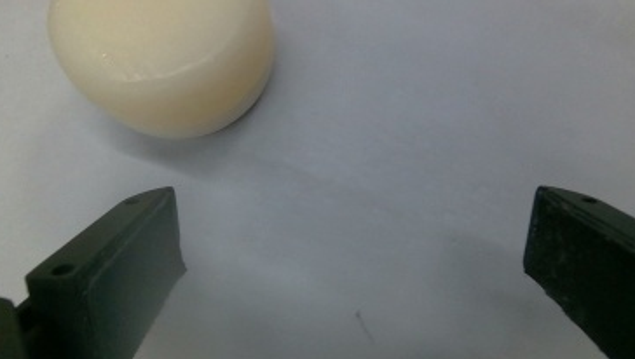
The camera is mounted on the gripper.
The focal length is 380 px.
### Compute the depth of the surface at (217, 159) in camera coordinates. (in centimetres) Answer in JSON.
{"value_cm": 13.3}

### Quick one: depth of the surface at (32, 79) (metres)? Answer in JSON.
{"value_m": 0.144}

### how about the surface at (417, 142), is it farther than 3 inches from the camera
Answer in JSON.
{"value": true}

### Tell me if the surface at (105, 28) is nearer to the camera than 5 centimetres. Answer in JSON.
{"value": false}

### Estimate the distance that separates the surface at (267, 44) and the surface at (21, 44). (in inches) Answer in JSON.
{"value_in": 4.2}

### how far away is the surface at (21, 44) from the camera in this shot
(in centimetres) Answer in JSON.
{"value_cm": 14.9}

